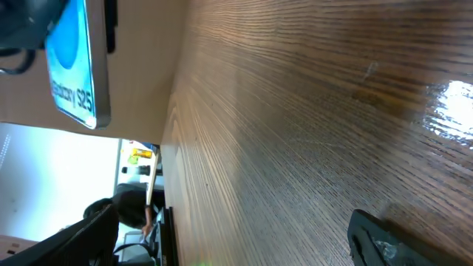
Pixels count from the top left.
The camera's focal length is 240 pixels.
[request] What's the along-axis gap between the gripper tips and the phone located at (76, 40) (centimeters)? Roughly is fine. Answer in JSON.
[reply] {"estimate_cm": 4}
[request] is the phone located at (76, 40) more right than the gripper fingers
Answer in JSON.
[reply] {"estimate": false}
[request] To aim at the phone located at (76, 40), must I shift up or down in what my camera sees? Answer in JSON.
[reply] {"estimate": "up"}
